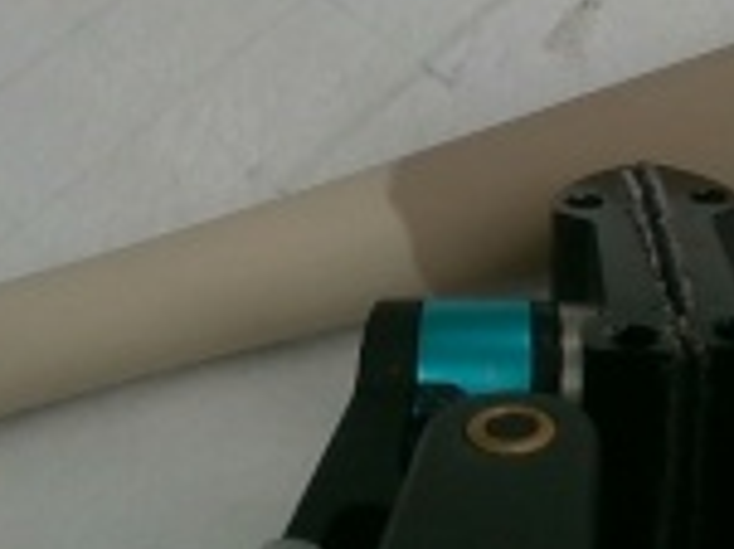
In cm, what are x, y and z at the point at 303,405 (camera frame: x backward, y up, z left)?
(-10.6, -1.3, 0.6)

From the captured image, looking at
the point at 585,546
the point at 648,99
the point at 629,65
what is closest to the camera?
the point at 585,546

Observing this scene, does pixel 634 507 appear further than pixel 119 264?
No

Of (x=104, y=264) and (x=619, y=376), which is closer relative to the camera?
(x=619, y=376)

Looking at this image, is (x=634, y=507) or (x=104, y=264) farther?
(x=104, y=264)

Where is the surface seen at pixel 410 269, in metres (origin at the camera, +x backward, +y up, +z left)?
(-0.096, 0.000, -0.004)

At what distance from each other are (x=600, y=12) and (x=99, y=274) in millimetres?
69

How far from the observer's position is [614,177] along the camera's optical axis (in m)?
0.090

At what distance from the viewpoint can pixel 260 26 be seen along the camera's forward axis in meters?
0.138

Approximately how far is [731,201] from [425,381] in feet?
0.101

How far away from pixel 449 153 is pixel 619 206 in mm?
19

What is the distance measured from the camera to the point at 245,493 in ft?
0.360

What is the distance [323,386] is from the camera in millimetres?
104

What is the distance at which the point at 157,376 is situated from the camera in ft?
0.379

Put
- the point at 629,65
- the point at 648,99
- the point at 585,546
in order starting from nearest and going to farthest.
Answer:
the point at 585,546 → the point at 648,99 → the point at 629,65

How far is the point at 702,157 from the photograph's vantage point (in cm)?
9.4

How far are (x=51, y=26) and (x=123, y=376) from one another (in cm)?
5.5

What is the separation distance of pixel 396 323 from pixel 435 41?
0.064 metres

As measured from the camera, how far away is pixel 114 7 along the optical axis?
0.472 ft

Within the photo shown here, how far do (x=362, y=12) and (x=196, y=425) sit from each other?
0.057 m

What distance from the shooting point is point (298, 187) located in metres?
0.126

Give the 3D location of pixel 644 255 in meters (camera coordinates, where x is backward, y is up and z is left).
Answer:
(-0.079, 0.001, -0.021)

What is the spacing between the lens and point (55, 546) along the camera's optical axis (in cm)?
11.1
